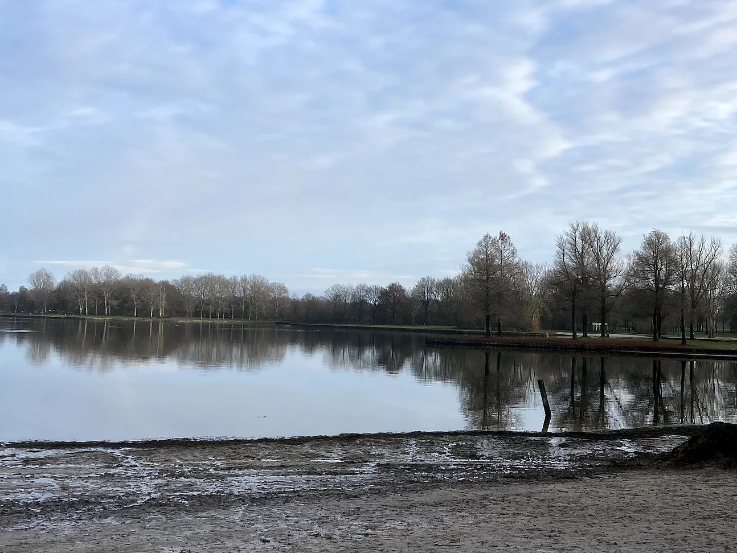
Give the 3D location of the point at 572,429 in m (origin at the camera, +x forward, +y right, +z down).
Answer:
(21.48, 6.17, 4.63)

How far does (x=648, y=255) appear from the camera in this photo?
211ft

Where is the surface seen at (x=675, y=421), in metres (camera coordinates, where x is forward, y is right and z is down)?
(23.29, 10.20, 4.83)

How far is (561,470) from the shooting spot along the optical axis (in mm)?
14612

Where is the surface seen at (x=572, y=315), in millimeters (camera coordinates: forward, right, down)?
(70573, 20398, 3923)

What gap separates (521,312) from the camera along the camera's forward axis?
73004mm

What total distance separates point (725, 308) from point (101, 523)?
7782cm

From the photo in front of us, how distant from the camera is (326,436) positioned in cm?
1977

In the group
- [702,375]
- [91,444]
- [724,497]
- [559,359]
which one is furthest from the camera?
[559,359]

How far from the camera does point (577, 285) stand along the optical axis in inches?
2724

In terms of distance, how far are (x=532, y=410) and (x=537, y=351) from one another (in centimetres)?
3791

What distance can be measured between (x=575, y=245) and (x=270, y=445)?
193ft

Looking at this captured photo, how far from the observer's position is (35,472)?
584 inches

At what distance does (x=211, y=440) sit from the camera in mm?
19063

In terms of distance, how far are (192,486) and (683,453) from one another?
958 cm

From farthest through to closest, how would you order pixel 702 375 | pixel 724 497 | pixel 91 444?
pixel 702 375, pixel 91 444, pixel 724 497

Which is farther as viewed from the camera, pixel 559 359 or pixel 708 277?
pixel 708 277

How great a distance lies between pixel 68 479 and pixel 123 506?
3118 mm

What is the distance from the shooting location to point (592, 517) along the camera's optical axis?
31.5 feet

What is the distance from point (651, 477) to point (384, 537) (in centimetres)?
631

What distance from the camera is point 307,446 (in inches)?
713

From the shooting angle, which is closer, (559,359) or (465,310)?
(559,359)

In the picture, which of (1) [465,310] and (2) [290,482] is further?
(1) [465,310]
